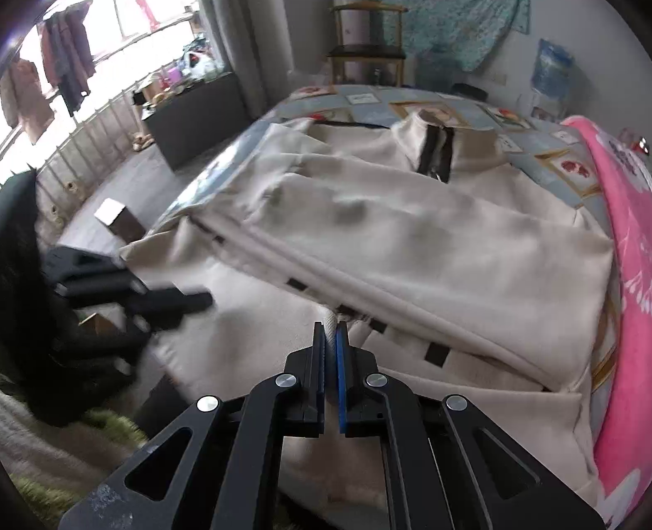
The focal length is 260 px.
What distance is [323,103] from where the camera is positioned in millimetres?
429

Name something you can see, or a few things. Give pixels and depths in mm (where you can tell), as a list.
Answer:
- wooden chair (367, 49): 982 mm
- table cover (533, 132)
- pink blanket (629, 244)

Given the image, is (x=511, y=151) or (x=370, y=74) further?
(x=370, y=74)

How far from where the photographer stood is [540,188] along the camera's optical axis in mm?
224

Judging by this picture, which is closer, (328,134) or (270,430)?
(270,430)

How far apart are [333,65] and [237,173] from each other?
1193mm

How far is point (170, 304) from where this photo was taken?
0.437ft

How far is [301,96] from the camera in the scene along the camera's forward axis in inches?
18.44

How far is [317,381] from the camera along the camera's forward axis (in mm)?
83

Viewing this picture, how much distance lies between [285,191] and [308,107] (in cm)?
29.5

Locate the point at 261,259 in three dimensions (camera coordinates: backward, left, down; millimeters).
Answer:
(-212, 55, -5)

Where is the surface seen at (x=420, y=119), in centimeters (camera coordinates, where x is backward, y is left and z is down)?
(-26.7, -11.7, -18.2)

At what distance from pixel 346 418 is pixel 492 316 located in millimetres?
143

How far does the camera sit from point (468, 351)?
15.0cm

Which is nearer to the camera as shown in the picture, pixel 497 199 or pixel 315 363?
pixel 315 363

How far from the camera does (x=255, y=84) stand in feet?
4.287

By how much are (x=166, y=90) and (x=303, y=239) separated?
148.5 centimetres

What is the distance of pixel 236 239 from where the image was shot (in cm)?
22.4
